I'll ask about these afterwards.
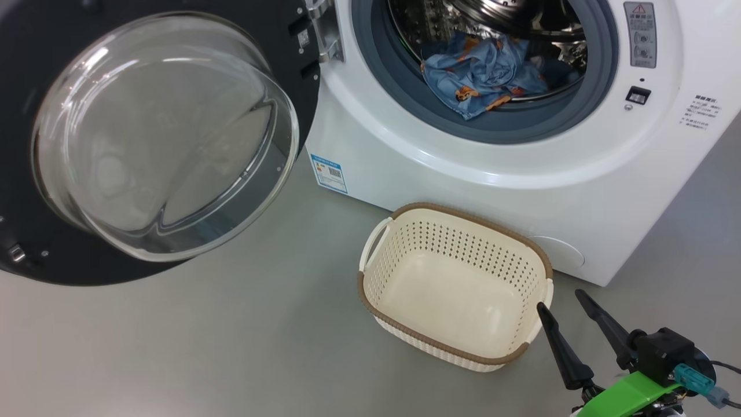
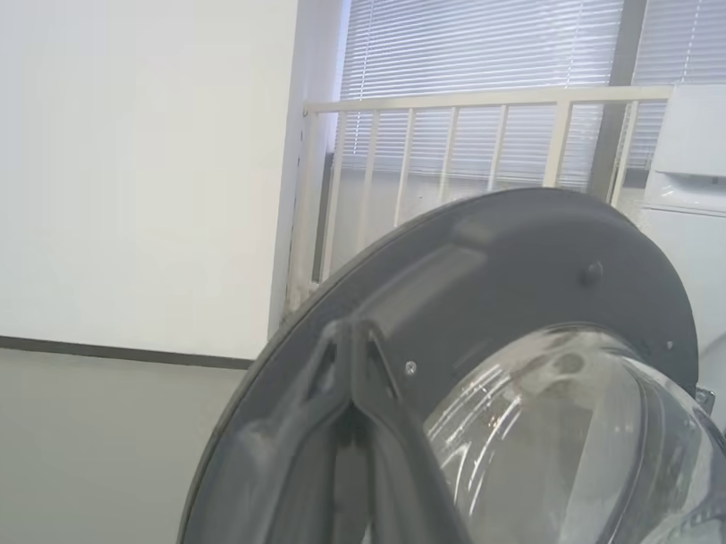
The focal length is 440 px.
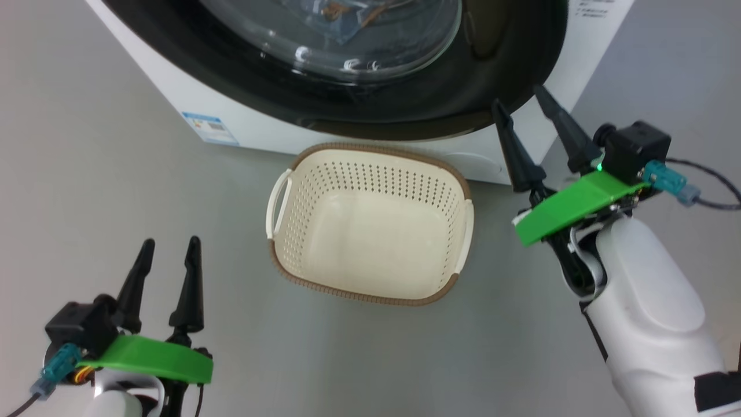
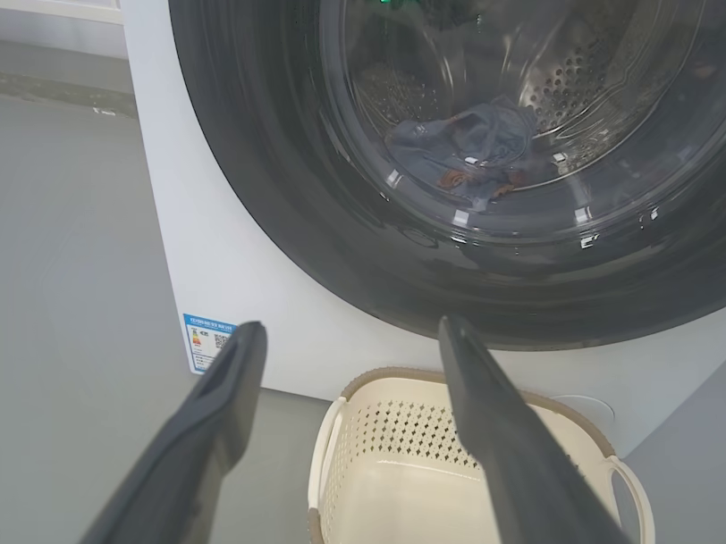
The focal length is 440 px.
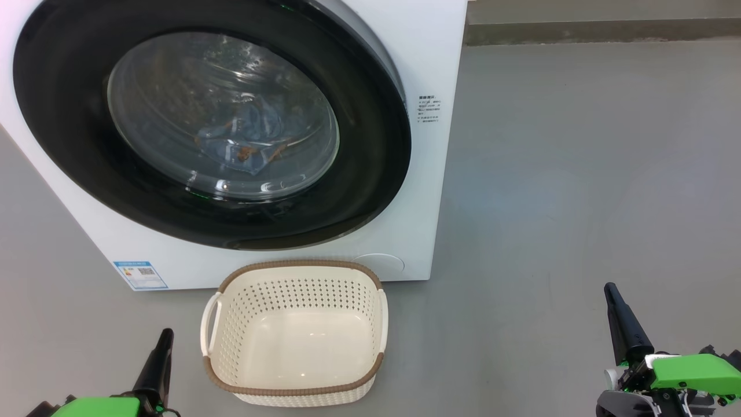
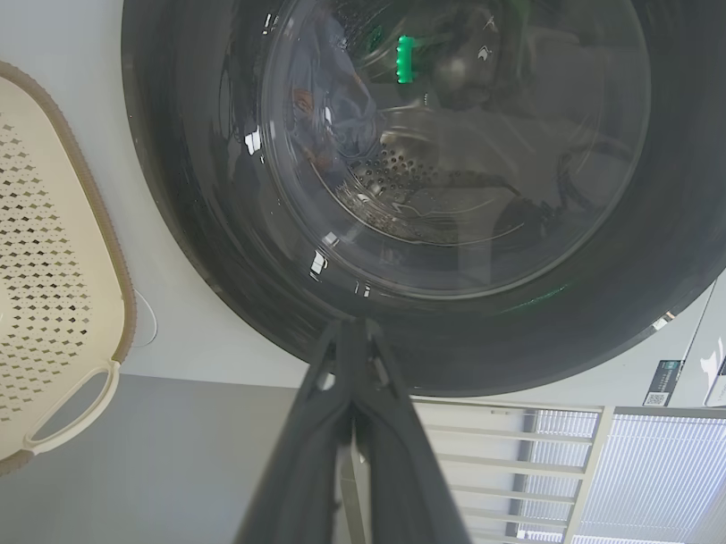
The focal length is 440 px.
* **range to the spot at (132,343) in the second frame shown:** 50.0in
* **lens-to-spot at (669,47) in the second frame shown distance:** 38.2in
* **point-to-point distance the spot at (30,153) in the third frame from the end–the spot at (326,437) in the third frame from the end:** 36.8in
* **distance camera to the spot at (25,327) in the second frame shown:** 48.0in
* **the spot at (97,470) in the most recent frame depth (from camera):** 22.2in
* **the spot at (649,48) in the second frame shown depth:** 39.1in
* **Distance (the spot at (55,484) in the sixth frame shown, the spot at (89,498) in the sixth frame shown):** 2.6in
